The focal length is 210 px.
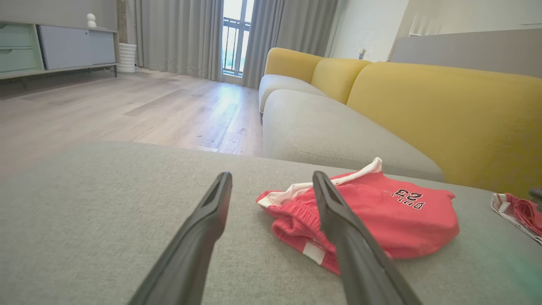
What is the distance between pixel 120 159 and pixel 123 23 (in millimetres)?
3154

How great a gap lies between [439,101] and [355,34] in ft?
6.439

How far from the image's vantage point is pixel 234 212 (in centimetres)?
24.4

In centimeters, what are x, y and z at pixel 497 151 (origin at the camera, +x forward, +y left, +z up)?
(58.3, -67.7, 2.9)

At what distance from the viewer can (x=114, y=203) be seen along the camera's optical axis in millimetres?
227

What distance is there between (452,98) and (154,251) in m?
0.998

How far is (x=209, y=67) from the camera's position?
3.339 meters

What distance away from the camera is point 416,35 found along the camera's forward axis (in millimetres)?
1521

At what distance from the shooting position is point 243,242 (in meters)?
0.208

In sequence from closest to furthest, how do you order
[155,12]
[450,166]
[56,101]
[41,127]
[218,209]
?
[218,209], [450,166], [41,127], [56,101], [155,12]

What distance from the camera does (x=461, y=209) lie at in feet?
1.145

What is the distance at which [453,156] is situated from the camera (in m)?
0.690

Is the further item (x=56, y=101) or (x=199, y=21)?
(x=199, y=21)

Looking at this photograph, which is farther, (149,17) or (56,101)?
(149,17)

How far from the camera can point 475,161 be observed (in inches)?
24.74

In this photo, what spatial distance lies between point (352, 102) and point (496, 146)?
1010mm

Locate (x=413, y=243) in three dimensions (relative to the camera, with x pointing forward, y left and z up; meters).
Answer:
(0.203, -0.144, -0.083)

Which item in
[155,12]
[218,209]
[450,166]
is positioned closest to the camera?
[218,209]

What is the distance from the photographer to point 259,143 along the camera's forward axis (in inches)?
56.08

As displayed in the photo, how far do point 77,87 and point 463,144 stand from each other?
2674 mm

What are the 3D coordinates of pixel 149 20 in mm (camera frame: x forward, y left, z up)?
(2962, 1780, 2081)

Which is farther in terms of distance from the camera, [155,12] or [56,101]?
[155,12]

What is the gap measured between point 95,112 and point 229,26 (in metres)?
2.685
